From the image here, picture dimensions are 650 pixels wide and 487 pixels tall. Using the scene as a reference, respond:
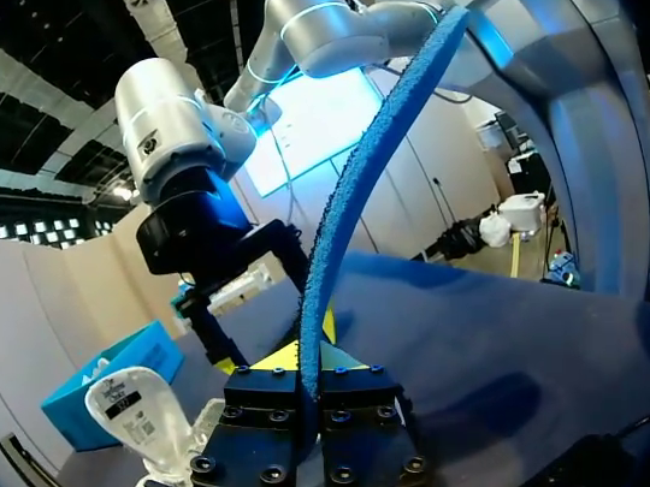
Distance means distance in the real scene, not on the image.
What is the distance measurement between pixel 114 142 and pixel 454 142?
221.68 inches

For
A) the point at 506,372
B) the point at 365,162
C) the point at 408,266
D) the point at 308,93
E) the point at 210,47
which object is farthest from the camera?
the point at 210,47

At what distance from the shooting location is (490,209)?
232.4 centimetres

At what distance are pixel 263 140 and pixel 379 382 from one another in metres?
1.795

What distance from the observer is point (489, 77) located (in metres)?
0.318

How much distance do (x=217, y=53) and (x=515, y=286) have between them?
5.103m

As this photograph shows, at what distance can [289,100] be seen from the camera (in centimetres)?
152.5

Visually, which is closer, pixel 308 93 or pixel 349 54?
pixel 349 54

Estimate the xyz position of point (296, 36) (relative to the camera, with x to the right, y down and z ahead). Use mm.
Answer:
(-36, -301, 278)

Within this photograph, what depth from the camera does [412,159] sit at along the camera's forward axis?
222.2 centimetres

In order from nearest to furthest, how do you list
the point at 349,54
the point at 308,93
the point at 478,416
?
the point at 478,416
the point at 349,54
the point at 308,93

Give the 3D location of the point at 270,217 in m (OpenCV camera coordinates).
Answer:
(-0.481, -0.234, 2.200)

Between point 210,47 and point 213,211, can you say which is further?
point 210,47

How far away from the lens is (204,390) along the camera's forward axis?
392 millimetres

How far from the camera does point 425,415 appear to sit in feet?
0.583

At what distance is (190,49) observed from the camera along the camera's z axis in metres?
2.917

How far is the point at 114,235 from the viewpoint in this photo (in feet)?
6.997

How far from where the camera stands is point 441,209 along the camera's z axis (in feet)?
7.554

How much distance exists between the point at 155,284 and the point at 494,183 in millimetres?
3816

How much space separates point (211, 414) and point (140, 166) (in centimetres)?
21.6

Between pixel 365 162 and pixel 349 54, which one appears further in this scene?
pixel 349 54

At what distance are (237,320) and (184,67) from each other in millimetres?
4627

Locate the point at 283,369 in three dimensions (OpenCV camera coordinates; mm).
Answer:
(-15, 46, 83)
